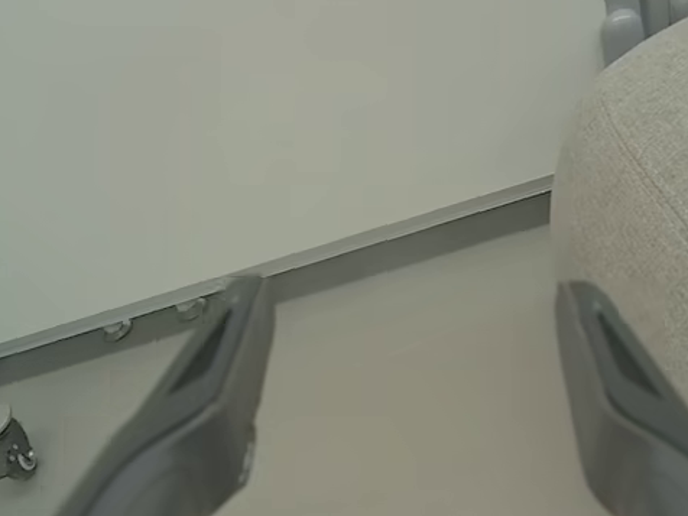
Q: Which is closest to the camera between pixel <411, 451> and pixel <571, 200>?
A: Pixel <571, 200>.
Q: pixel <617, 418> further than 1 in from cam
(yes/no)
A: Yes.
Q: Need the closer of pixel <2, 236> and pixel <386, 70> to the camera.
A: Pixel <386, 70>.
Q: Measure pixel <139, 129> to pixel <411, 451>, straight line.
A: ~15.8 in.
